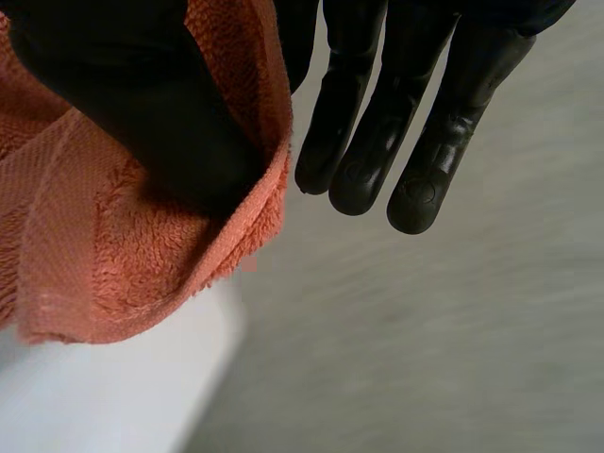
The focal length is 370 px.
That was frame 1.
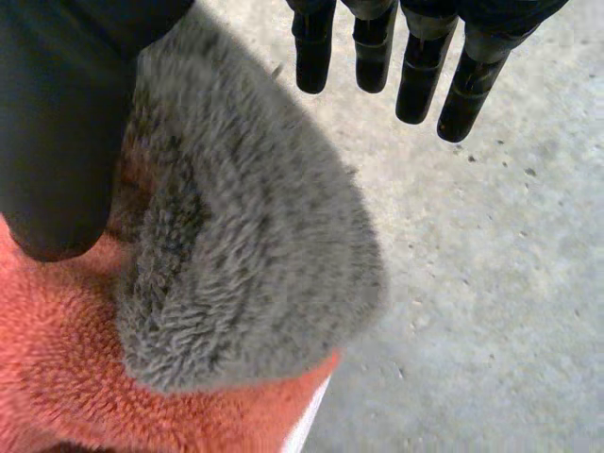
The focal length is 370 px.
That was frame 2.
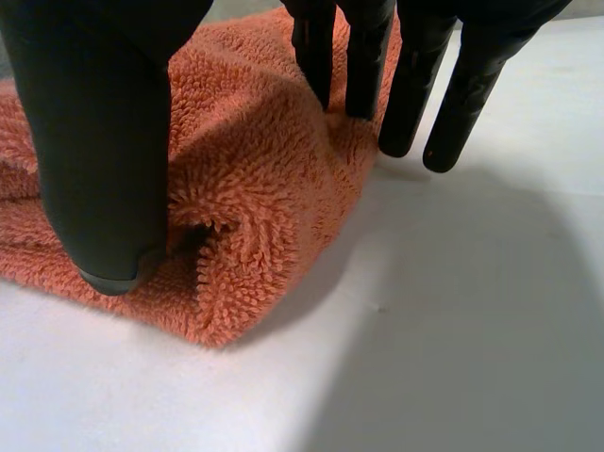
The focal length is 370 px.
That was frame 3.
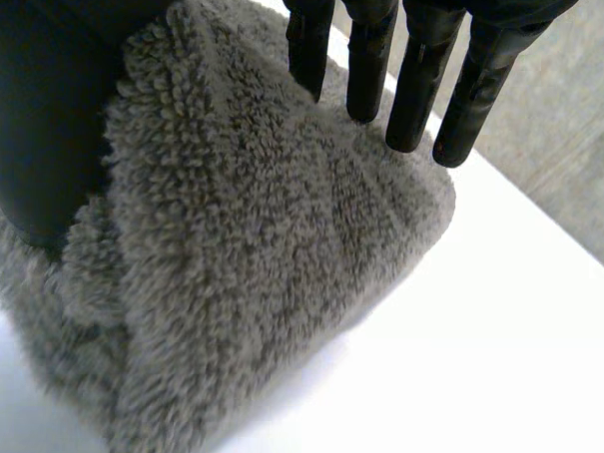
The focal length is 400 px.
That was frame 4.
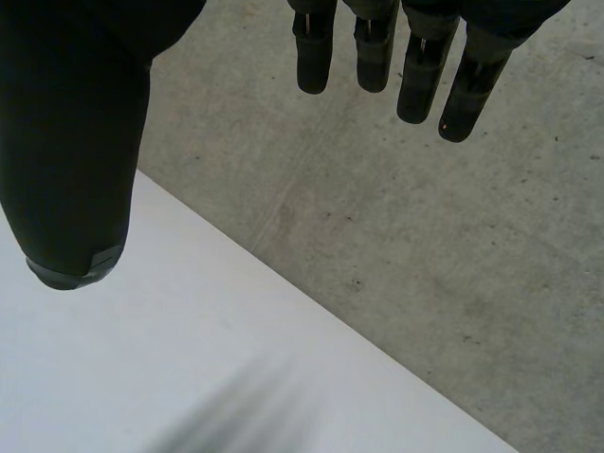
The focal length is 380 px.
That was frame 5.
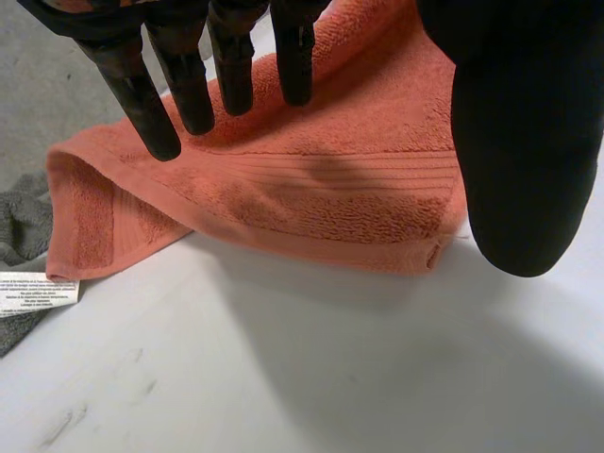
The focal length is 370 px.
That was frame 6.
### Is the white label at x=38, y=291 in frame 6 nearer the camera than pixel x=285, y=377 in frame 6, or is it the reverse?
Pixel x=285, y=377 in frame 6

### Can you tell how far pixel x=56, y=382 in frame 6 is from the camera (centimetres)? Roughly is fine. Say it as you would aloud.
Nineteen centimetres

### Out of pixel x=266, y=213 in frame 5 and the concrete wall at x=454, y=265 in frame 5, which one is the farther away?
Pixel x=266, y=213 in frame 5

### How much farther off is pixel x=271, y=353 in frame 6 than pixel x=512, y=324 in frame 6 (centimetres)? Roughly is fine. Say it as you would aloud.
Three centimetres

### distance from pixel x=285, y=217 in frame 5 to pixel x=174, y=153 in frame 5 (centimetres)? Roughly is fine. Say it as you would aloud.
Thirty centimetres

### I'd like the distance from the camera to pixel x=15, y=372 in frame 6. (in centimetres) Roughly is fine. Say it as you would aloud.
Twenty-two centimetres

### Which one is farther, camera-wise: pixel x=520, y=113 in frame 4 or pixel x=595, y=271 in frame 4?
Pixel x=520, y=113 in frame 4

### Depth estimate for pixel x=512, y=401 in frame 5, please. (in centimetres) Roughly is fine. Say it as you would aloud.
Sixty-one centimetres

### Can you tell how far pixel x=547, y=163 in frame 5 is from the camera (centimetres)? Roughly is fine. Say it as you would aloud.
Fifty-seven centimetres

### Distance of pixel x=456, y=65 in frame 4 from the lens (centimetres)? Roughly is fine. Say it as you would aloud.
Sixty-six centimetres

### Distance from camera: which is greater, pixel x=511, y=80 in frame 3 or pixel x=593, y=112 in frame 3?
Pixel x=511, y=80 in frame 3

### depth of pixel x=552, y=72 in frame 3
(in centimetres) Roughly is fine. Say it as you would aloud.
Twenty-six centimetres

